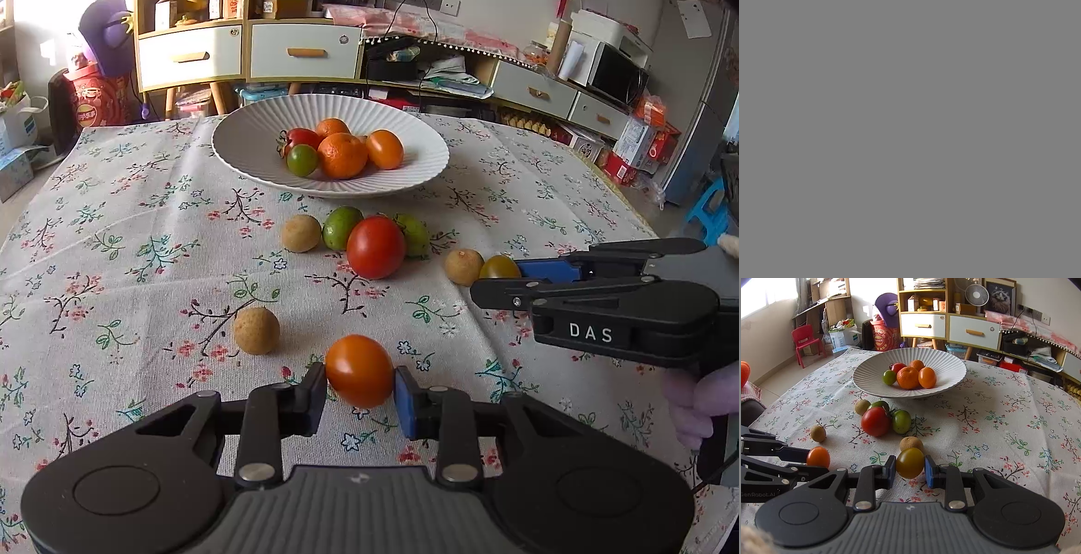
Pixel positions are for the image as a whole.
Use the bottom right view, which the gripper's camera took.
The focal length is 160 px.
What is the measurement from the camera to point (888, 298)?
41.29 inches

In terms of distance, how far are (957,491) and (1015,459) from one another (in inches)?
5.97

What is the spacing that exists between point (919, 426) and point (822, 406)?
20.1cm

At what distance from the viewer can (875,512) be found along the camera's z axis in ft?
0.170

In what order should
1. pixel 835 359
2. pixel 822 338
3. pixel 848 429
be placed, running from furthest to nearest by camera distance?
1. pixel 822 338
2. pixel 835 359
3. pixel 848 429

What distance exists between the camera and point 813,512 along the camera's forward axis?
0.045 metres

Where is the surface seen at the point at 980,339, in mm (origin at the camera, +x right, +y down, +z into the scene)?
(496, -586, 923)

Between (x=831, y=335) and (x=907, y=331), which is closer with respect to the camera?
(x=907, y=331)

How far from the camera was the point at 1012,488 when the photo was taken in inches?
2.37

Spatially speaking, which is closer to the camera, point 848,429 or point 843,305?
point 848,429

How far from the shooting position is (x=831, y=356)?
1586 mm

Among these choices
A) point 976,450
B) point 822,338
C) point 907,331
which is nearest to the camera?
point 976,450

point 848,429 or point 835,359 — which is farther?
point 835,359

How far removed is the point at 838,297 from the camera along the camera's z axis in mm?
1204

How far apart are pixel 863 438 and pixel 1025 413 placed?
10.63 inches

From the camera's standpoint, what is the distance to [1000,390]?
0.282 meters

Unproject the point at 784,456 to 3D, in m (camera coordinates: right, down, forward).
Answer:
(-0.153, 0.041, 0.146)

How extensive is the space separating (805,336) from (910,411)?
2121 mm

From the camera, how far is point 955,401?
0.852 feet

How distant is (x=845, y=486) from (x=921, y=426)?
0.158 m

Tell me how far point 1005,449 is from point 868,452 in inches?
7.11

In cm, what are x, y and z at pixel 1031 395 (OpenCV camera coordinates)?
(26.3, -5.8, 26.2)

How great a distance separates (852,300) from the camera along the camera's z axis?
135.0 cm
